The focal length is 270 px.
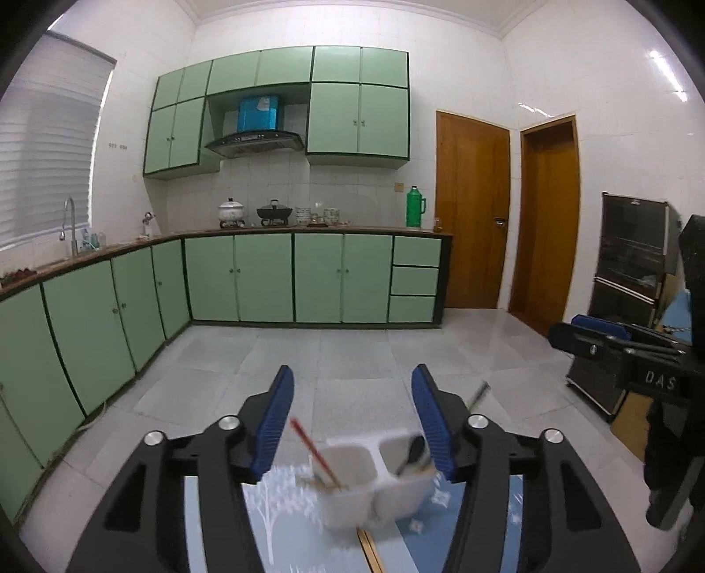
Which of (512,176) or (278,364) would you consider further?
(512,176)

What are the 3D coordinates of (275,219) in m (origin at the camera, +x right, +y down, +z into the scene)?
(-0.622, -0.653, 2.073)

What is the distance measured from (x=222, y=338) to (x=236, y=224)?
3.076ft

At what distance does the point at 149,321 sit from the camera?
1.402 metres

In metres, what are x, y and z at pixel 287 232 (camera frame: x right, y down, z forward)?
(-0.463, -0.485, 1.877)

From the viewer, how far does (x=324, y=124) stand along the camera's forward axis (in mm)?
1718

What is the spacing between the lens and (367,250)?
194.5cm

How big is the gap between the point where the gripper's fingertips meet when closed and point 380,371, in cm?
150.3

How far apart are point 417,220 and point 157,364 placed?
83.81 inches

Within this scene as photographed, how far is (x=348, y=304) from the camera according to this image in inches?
81.73

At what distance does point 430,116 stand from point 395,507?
283.4 cm

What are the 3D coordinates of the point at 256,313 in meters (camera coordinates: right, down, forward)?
(-0.764, 0.108, 2.062)

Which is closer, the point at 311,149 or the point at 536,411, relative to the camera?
the point at 536,411

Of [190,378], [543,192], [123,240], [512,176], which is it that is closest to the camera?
[190,378]

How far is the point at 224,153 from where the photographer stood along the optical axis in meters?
1.958

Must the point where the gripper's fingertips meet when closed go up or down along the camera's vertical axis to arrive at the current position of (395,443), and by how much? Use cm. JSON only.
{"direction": "down", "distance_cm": 14.6}

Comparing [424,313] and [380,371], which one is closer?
[380,371]

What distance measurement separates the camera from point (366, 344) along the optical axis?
1.902 m

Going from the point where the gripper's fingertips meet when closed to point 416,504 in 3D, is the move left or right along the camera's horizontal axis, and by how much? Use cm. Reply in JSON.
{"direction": "right", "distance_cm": 8.7}

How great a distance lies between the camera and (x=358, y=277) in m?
2.011

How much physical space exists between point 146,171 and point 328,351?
7.387ft

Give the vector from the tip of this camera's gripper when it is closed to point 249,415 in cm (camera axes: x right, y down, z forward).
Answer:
(-3.4, 0.4, -5.0)

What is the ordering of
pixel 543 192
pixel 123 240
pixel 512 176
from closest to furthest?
pixel 123 240
pixel 543 192
pixel 512 176

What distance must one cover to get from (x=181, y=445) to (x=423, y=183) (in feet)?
8.630

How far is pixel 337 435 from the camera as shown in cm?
107.0

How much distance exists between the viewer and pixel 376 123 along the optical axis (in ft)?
5.680

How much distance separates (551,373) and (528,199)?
1801 millimetres
